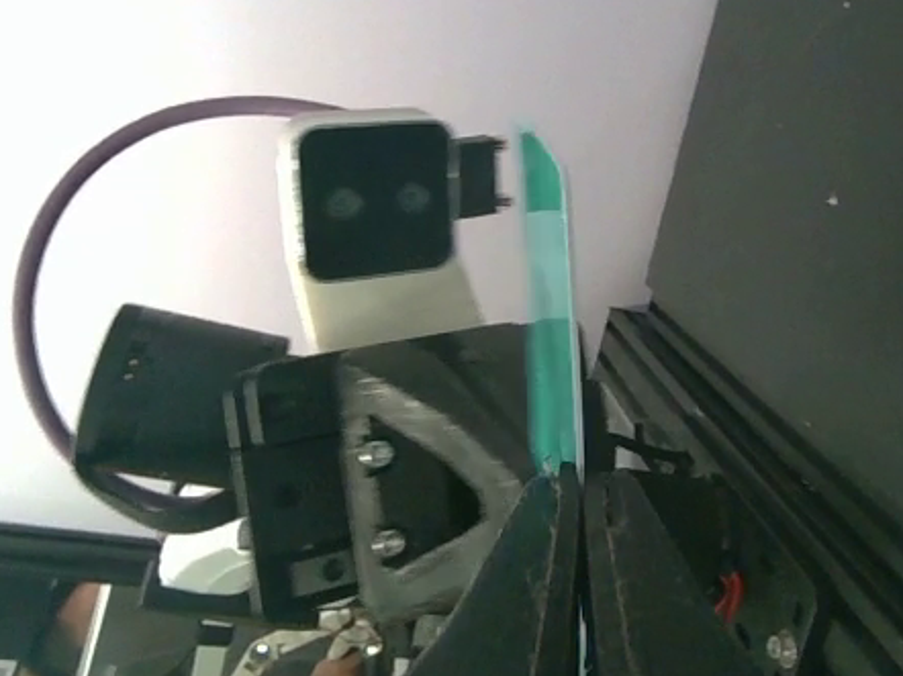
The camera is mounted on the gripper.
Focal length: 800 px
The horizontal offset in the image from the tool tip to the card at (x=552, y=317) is 0.005 m left.
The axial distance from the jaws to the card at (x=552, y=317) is 0.043 m.
